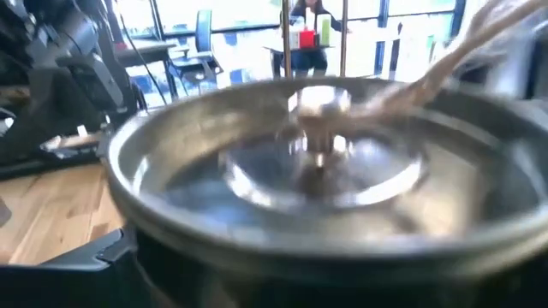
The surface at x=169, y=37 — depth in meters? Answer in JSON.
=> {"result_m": 3.19}
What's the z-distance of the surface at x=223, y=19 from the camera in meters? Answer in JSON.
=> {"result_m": 3.18}
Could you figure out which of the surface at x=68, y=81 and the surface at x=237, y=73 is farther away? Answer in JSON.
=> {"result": "surface at x=237, y=73"}
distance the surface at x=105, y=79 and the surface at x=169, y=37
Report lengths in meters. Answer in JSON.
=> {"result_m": 3.39}
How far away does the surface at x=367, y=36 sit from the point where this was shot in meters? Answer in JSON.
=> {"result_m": 2.62}
